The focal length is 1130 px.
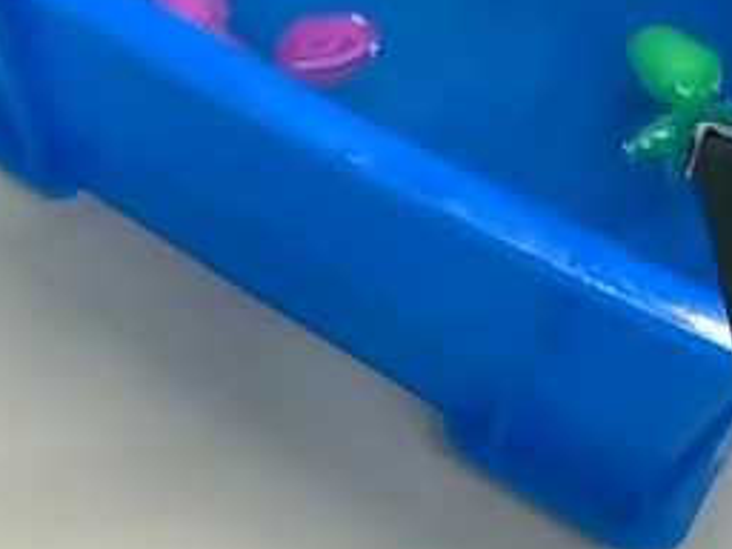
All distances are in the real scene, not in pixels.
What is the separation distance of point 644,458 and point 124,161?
0.110 meters

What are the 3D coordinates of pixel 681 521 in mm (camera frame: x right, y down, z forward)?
(52, 41, 196)

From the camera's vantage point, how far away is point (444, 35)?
26.2cm

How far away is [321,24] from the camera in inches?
10.09

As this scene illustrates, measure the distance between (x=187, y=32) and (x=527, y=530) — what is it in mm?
111

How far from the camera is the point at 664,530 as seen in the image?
0.642 feet

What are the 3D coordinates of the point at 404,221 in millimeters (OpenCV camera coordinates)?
(6, -8, 173)

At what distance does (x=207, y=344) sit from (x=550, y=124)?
0.089m

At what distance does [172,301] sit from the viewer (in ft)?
0.766

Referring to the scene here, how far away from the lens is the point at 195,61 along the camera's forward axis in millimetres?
166

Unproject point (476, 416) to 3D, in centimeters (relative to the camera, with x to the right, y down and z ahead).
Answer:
(2.0, 2.6, 21.4)

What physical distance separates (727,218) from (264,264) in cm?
13.0

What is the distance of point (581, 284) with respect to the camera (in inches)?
6.02

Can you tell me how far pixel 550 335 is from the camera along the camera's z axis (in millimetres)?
177

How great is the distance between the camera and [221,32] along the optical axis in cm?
25.5

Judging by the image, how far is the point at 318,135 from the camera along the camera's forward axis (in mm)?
162

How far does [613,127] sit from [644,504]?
0.290ft
